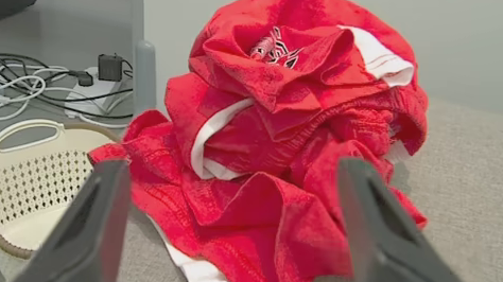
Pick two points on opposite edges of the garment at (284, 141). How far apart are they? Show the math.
Actual size ≈ 19.4 cm
Opposite edges: (186, 254), (386, 24)
Apparent size = √((386 − 186)² + (254 − 24)²) = 305 px
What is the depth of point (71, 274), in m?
0.076
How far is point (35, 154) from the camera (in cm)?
85.5
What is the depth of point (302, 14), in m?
0.362
